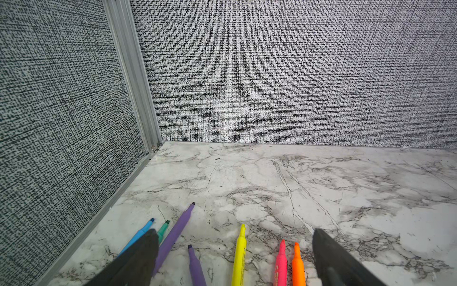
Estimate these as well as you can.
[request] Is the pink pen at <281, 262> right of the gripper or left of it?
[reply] Right.
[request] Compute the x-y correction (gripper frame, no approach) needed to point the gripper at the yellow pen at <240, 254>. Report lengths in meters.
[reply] Right 0.009 metres, then down 0.139 metres.
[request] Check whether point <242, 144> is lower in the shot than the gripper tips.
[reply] No.
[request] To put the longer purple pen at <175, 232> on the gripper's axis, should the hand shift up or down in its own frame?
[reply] Down.
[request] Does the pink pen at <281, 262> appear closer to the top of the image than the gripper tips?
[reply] No.
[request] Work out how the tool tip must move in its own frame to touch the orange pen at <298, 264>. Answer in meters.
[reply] Right 0.086 metres, then down 0.142 metres, then forward 0.061 metres.
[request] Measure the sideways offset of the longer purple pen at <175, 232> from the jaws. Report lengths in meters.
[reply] Left 0.091 metres.
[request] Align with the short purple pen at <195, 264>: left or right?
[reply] Left.
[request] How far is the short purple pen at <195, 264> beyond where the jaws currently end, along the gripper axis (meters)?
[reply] 0.063 metres.
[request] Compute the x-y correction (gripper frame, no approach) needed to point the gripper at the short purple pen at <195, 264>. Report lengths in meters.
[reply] Left 0.052 metres, then down 0.144 metres.
